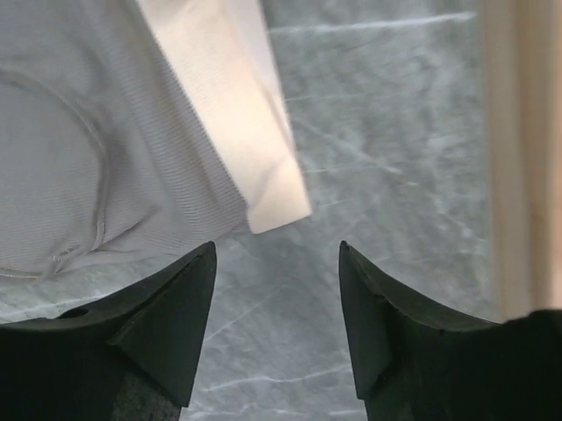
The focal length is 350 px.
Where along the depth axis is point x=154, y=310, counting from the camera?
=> About 8.3 cm.
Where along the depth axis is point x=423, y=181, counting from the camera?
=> About 21.9 cm.
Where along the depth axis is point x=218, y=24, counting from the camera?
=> About 16.6 cm.
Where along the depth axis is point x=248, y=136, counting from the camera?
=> About 18.7 cm.
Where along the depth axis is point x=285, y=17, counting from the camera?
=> About 17.2 cm.
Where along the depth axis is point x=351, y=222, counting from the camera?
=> About 21.8 cm.
